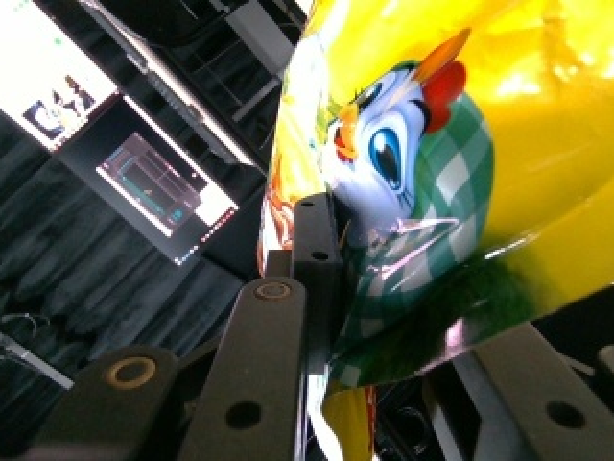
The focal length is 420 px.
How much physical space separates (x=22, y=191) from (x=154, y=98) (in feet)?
2.534

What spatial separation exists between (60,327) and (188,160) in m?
1.111

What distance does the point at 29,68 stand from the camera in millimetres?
1513

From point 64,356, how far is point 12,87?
1.280m

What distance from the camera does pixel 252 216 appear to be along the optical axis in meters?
1.812

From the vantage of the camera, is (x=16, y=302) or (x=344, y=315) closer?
(x=344, y=315)

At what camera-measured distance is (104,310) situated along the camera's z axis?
2.098 metres

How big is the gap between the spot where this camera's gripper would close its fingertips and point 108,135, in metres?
1.740

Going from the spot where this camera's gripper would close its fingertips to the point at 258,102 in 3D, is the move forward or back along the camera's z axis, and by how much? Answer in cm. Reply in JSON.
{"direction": "forward", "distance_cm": 165.1}

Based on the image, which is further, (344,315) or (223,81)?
(223,81)

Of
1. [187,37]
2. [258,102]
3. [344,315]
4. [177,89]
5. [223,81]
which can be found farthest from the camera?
[223,81]

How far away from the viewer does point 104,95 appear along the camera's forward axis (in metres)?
1.591

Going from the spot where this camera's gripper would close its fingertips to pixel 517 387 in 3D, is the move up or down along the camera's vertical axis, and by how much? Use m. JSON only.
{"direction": "down", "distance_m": 0.020}

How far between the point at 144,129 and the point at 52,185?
64.6 centimetres

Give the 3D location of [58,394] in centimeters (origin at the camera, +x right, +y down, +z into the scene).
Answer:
(-122.6, 81.0, 208.2)

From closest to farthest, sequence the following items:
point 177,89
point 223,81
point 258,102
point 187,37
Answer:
point 187,37 → point 177,89 → point 258,102 → point 223,81

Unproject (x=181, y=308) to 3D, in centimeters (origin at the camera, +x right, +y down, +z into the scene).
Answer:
(-65.1, 40.3, 218.4)

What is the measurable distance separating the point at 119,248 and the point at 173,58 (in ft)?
3.987

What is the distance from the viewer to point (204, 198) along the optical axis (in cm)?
173.1

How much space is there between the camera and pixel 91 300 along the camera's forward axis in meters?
2.077

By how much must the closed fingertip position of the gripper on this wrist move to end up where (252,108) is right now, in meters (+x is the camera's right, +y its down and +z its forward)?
(-0.243, -0.518, 1.661)

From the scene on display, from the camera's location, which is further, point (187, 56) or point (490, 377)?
point (187, 56)

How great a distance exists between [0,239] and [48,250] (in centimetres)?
20.1

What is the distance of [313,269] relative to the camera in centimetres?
8.6

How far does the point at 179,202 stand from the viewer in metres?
1.715

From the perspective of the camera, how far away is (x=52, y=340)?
2.065m

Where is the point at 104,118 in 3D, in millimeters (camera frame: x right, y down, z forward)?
(-772, -429, 1610)
